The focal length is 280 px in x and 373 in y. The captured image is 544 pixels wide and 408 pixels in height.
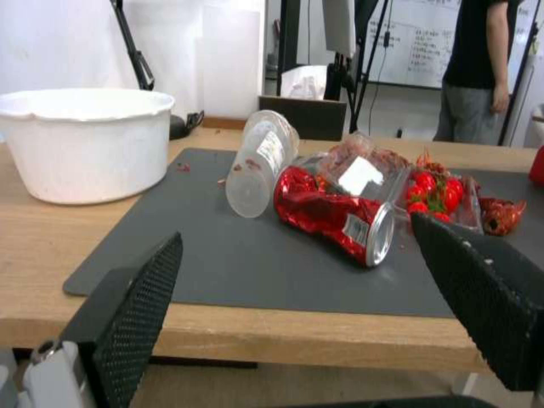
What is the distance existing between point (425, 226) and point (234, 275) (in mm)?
191

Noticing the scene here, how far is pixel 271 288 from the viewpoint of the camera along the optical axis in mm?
256

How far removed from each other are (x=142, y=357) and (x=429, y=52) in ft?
9.868

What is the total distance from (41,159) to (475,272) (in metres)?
0.418

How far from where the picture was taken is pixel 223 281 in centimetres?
26.0

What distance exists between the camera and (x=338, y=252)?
0.309m

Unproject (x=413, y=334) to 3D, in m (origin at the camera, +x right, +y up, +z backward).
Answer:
(0.115, -0.076, -0.221)

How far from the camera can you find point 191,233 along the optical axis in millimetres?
325

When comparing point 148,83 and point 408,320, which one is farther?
point 148,83

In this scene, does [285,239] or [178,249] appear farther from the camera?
[285,239]

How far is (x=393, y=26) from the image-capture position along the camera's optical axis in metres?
2.403

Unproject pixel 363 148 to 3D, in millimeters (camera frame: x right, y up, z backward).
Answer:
(172, 84, -513)

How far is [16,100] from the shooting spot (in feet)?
1.257

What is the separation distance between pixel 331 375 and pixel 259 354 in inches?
41.68

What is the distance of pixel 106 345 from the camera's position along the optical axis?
68mm

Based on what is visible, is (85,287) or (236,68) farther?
(236,68)

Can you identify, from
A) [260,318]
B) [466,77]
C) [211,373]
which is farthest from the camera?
[466,77]

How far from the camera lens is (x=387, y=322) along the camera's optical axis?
230 millimetres

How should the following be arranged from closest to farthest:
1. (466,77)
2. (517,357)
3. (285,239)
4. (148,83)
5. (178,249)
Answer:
(517,357), (178,249), (285,239), (148,83), (466,77)

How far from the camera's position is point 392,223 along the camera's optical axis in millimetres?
298

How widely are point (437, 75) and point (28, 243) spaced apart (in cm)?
302.6

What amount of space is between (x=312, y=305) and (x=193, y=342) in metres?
0.101

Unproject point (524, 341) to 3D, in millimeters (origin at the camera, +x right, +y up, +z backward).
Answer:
(62, -24, -67)
